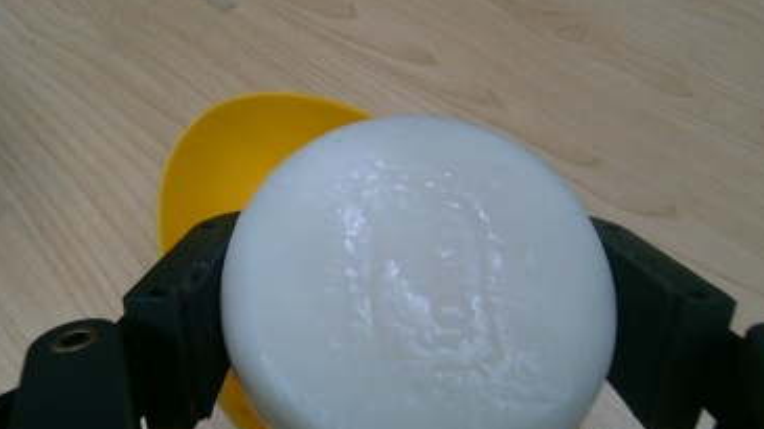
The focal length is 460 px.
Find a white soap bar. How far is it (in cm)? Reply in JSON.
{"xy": [419, 298], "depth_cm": 6.8}
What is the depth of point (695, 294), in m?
0.068
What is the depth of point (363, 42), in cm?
21.5
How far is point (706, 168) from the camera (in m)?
0.178
